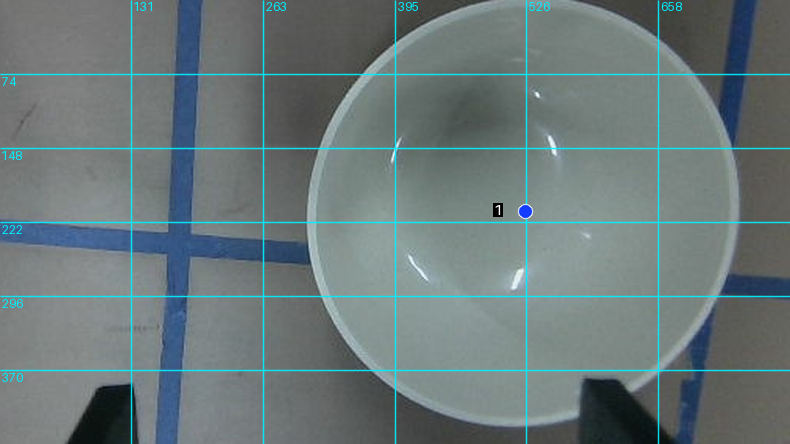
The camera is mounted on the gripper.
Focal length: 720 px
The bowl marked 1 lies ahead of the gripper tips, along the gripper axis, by 123 mm.
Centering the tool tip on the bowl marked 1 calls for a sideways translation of 77 mm right.
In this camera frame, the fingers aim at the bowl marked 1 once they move up.
